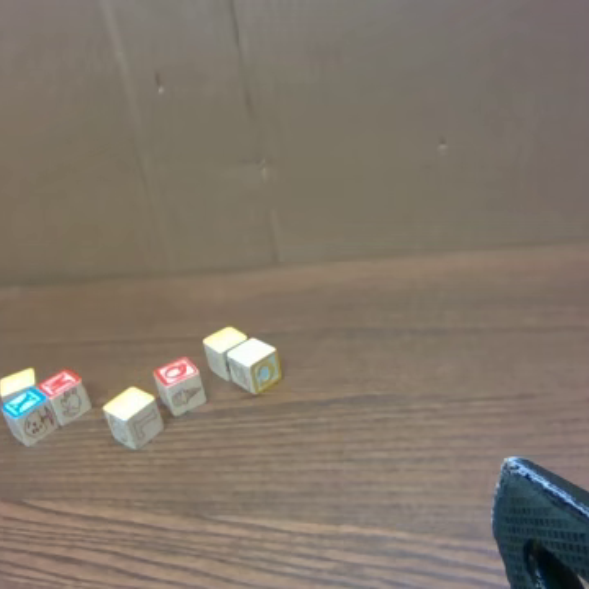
> After turning this image a quarter turn counterclockwise, is the blue-faced cube at pixel (26,408) above or below the pale block at pixel (131,409)? Format: JSON
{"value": "below"}
> If the image is rotated 180 degrees, which side of the blue-faced cube at pixel (26,408) does the pale block at pixel (131,409) end up on: right or left? Format: JSON
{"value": "left"}
